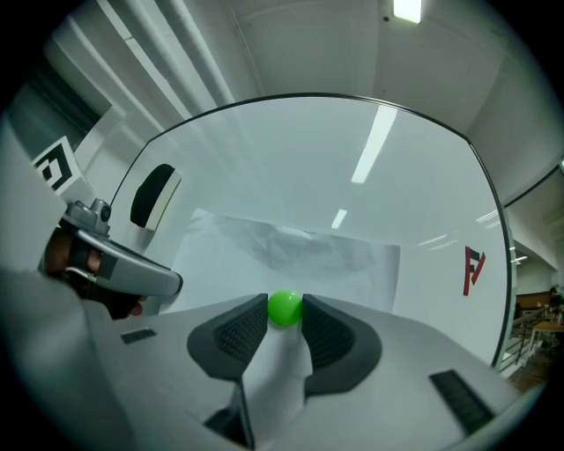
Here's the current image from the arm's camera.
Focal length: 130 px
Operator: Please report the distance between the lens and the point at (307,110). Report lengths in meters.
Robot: 0.201
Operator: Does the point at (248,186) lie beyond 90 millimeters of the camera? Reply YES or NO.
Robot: YES.
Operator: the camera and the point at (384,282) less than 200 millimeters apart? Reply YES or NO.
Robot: YES.
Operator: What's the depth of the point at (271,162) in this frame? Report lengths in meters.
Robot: 0.164
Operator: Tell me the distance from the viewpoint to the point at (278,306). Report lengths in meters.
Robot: 0.106
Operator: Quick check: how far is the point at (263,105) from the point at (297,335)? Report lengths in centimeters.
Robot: 39.9
